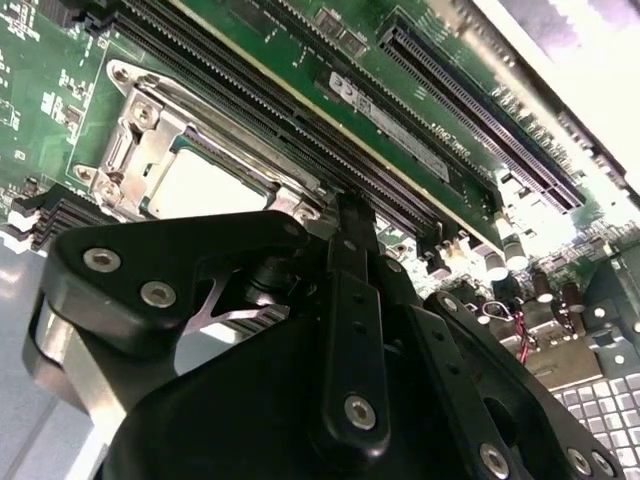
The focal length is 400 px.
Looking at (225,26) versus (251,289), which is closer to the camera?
(225,26)

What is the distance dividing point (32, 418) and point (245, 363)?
15.3 centimetres

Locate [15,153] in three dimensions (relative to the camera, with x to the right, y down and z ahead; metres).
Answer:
(-0.128, -0.035, 0.166)

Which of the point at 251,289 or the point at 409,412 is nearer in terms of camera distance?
the point at 409,412

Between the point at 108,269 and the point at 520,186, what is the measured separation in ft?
0.44

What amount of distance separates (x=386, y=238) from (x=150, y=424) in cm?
13.0

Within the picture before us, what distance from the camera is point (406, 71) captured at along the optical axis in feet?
0.36

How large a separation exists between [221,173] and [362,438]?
0.11 m

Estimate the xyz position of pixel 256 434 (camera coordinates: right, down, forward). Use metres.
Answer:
(-0.010, 0.031, 0.062)

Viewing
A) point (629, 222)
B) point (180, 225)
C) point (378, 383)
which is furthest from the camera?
point (629, 222)

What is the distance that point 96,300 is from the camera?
0.07 m

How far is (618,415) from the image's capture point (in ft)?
0.49

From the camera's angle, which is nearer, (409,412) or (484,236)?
(409,412)

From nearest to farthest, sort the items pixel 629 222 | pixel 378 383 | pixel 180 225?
1. pixel 378 383
2. pixel 180 225
3. pixel 629 222

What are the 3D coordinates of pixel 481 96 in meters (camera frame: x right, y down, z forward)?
(0.048, -0.041, 0.115)

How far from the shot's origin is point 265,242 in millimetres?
103

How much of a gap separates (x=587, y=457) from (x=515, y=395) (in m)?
0.02

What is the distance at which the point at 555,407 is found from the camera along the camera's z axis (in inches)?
3.52

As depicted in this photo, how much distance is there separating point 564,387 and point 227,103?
179 millimetres

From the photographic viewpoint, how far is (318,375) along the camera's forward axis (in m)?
0.07

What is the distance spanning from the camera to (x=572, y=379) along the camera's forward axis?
167 millimetres

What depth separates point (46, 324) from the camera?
0.07 metres

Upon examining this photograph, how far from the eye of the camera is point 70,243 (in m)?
0.07
